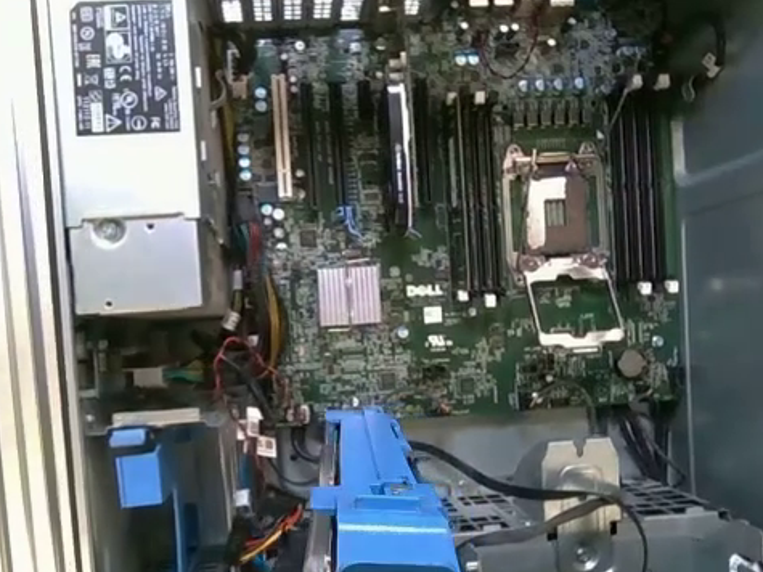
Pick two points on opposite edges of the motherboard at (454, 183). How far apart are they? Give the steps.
Actual span ≈ 29.1 cm
Edge pixels: (443, 14), (471, 411)
Span in the image = sqrt((471 - 443)^2 + (411 - 14)^2) = 398 px
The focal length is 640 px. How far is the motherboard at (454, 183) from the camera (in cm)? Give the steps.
Depth = focal length * actual span / span in the image = 640 * 29.1 / 398 = 46.8 cm
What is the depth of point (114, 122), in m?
0.31
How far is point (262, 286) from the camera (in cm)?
39.0
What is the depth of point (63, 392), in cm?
31.0
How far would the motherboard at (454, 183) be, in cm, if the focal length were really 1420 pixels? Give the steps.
Depth = focal length * actual span / span in the image = 1420 * 29.1 / 398 = 103.8 cm
